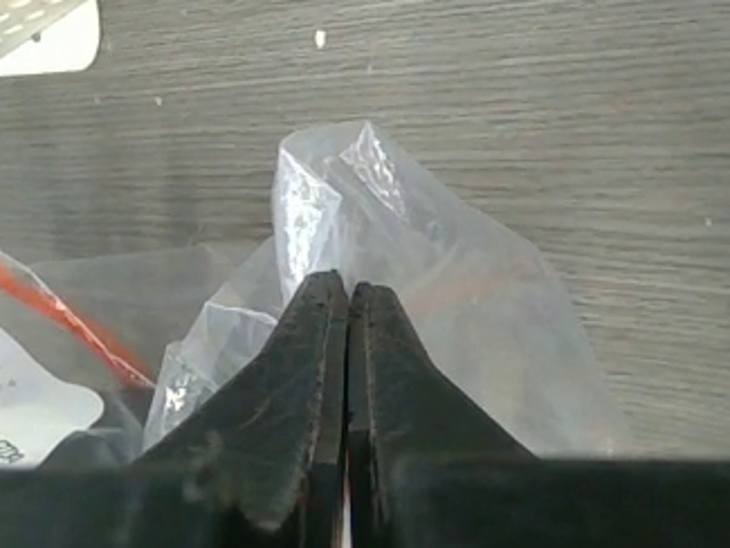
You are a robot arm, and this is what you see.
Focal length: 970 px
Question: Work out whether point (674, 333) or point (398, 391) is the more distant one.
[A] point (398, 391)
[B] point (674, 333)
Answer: [B]

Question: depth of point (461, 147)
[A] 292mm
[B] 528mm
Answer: [A]

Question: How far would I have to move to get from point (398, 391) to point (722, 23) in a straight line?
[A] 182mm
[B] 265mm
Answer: [A]

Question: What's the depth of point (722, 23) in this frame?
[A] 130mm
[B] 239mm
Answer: [B]

